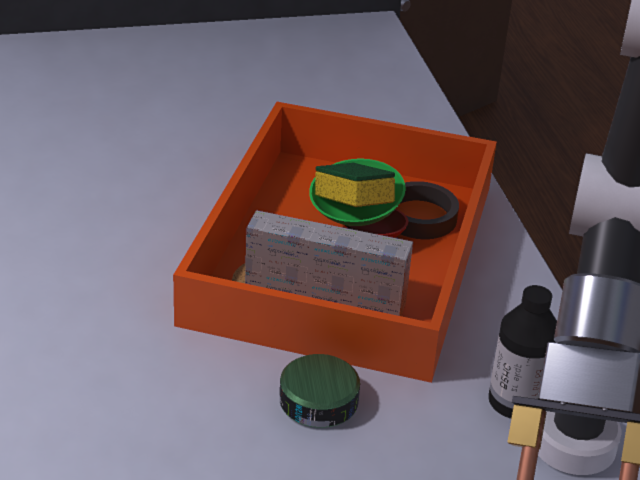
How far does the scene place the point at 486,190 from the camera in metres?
1.693

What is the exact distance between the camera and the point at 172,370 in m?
1.424

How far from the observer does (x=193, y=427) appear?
4.448 ft

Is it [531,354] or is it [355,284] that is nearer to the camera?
[531,354]

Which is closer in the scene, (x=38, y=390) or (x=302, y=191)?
(x=38, y=390)

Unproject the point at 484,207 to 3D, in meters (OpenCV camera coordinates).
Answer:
(0.216, -0.043, 1.708)

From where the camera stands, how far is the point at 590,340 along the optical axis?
3.304ft

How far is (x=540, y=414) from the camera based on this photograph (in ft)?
3.399

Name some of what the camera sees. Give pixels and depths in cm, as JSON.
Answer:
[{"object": "bottle", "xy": [522, 349], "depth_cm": 133.3}, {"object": "box", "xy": [328, 262], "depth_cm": 147.7}]

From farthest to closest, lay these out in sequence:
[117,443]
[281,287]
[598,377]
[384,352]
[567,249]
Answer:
[567,249], [281,287], [384,352], [117,443], [598,377]

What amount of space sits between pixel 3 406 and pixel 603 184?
0.685m

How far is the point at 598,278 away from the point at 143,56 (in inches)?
44.47

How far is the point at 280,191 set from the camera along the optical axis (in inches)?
67.24

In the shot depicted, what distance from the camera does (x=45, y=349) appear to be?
4.728 ft

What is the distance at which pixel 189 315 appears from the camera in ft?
4.815

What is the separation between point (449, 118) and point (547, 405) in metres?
0.908

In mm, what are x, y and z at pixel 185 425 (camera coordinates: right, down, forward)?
(-140, 194, 1357)

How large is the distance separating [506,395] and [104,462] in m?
0.424
